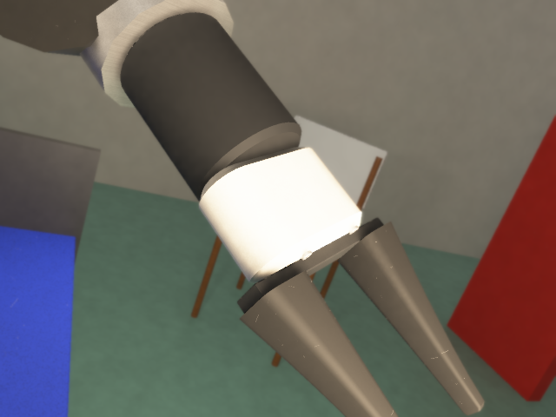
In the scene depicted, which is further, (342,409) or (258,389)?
(258,389)

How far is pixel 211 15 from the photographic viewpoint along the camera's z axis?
0.234 metres

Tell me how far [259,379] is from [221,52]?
5.362 ft

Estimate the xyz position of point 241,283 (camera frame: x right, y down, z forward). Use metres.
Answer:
(-0.173, 0.353, 2.252)

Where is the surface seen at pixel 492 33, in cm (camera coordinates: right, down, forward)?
(151.7, -124.0, 339.6)

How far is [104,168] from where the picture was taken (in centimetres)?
289.3

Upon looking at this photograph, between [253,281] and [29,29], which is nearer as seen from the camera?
[253,281]

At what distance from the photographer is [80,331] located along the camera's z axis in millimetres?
1618

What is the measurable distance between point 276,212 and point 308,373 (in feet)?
0.206

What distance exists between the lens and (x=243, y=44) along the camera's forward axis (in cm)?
287.0

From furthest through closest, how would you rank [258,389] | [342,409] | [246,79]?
[258,389], [246,79], [342,409]

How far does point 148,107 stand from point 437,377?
0.176 meters

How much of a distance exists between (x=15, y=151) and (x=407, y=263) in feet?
2.743

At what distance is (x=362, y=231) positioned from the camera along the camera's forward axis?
0.225m

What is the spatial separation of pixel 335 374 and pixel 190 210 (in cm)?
287.9

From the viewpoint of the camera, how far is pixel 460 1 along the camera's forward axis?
3.219m

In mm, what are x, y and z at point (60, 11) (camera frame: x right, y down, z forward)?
(-98, -88, 215)

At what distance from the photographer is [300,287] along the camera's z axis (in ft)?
0.587

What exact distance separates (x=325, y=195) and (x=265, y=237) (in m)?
0.041

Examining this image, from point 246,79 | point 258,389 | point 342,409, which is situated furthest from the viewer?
point 258,389

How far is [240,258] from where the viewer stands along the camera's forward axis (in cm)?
19.3

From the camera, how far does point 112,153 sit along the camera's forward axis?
9.428 feet

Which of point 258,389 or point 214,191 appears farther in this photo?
point 258,389
